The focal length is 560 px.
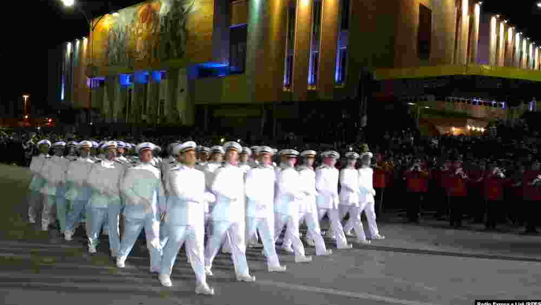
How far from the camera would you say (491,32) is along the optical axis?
1541 inches

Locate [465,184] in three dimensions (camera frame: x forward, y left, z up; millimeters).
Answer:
(14948, -5225, -870)

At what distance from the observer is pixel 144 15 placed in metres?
46.9

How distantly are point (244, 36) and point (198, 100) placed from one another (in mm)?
5854

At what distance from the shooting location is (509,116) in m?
29.6

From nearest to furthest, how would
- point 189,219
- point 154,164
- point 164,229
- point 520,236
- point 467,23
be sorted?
point 189,219, point 164,229, point 154,164, point 520,236, point 467,23

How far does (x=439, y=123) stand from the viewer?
29.3 metres

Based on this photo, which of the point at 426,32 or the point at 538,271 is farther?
the point at 426,32

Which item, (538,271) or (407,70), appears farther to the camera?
(407,70)

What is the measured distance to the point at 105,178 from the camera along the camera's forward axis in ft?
31.2

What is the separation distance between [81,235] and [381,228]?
721 centimetres

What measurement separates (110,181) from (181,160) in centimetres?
267

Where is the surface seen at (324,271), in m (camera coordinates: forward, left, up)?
(8.85, -0.86, -1.89)

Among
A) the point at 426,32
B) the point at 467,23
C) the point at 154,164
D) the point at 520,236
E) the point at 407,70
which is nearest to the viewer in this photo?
the point at 154,164

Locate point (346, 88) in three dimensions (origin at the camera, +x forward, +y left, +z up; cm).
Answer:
(2880, -392, 329)

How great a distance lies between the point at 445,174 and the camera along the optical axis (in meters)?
15.7

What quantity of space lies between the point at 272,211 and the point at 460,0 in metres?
29.0

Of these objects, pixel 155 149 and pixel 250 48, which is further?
pixel 250 48

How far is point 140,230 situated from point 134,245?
2350mm

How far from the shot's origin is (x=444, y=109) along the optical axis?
98.5 ft

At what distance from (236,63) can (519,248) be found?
28.7 m

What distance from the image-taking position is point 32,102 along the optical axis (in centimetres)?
7094

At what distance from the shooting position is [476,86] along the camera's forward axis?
19.1 meters
